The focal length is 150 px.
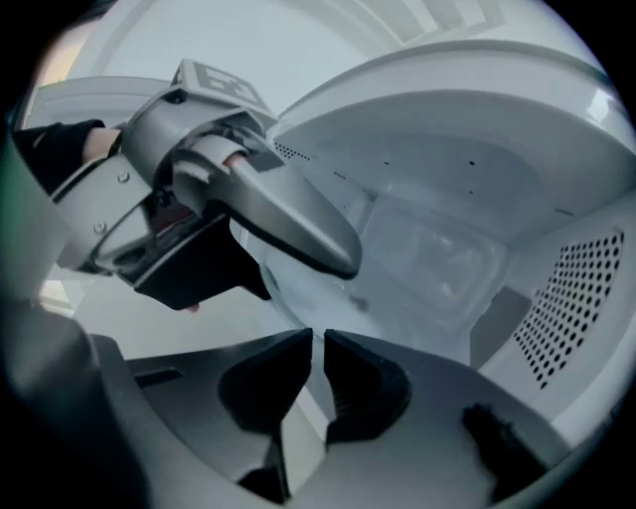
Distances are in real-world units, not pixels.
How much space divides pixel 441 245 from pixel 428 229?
3.9 centimetres

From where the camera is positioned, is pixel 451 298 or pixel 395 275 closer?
pixel 451 298

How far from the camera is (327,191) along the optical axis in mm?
267

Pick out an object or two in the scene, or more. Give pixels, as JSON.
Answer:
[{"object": "perforated vent", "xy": [572, 298]}]

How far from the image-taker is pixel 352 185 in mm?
275

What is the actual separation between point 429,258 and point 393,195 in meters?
0.142

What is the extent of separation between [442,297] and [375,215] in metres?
0.225

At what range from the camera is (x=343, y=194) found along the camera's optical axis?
288 mm

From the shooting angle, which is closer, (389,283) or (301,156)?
(301,156)

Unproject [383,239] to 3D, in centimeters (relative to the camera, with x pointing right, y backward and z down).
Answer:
(14.3, -32.2, -3.5)

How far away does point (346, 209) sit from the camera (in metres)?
0.322

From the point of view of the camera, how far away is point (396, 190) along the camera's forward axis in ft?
0.793

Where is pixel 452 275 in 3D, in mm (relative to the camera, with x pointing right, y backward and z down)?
(232, -210, 37)

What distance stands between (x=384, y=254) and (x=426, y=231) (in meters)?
0.102

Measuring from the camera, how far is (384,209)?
0.316 meters

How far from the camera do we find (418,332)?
23.0cm

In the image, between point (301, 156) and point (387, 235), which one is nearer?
point (301, 156)

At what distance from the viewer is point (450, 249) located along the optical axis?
0.216 m
